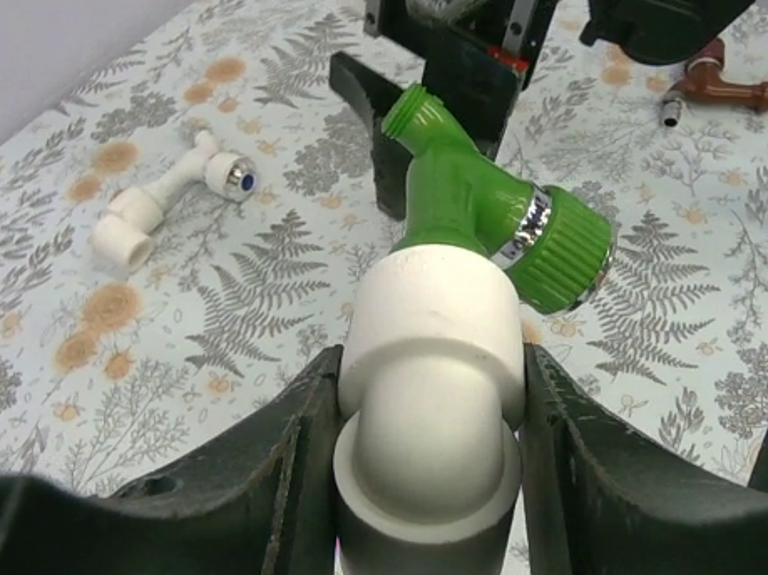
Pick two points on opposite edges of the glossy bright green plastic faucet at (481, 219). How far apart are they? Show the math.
Actual size ≈ 6.9 cm
Endpoints: (410, 168), (589, 297)
Apparent size = √((589 - 410)² + (297 - 168)²) = 221 px
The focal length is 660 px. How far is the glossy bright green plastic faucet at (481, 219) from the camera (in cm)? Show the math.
Distance from the camera = focal length · actual size / apparent size = 660 · 6.9 / 221 = 20.6 cm
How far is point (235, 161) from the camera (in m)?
0.55
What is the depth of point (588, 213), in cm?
21.0
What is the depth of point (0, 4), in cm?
58.4
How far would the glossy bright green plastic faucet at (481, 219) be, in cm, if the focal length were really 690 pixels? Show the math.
Distance from the camera = focal length · actual size / apparent size = 690 · 6.9 / 221 = 21.5 cm
